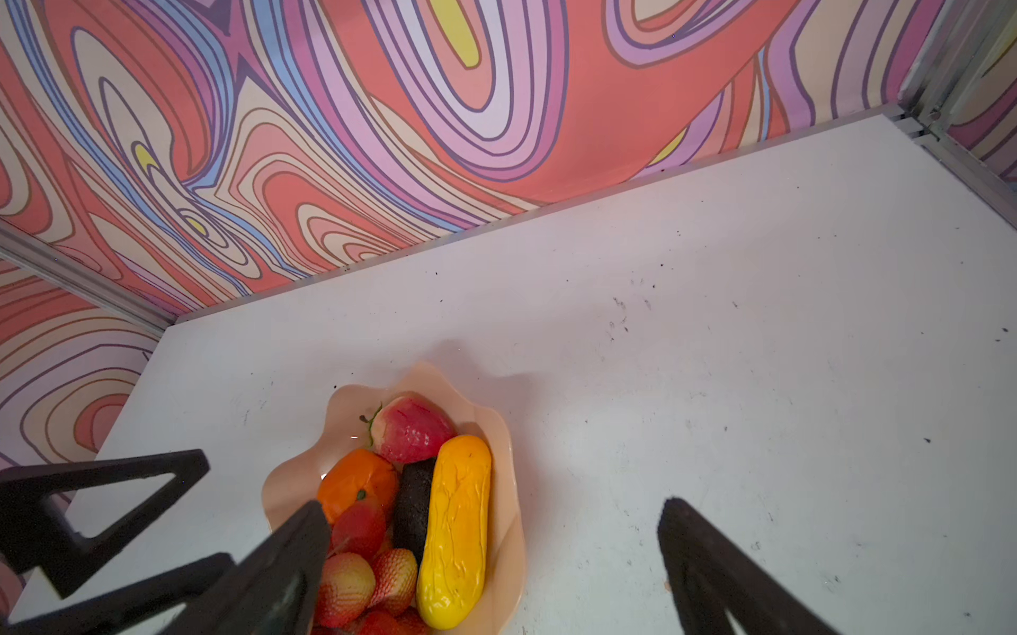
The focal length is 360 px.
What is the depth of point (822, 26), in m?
0.35
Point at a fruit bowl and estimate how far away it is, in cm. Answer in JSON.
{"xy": [287, 490], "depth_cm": 33.5}
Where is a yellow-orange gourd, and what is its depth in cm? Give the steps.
Position in the image: (453, 565)
Edges: (427, 528), (486, 536)
Apparent size = √((486 - 427)² + (536 - 528)²) = 60 px
Physical size ≈ 4.4 cm
Depth = focal length · physical size / apparent size = 360 · 4.4 / 60 = 26.4 cm
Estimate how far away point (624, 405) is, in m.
0.32
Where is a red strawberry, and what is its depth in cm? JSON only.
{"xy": [393, 567], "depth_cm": 25.1}
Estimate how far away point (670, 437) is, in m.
0.30
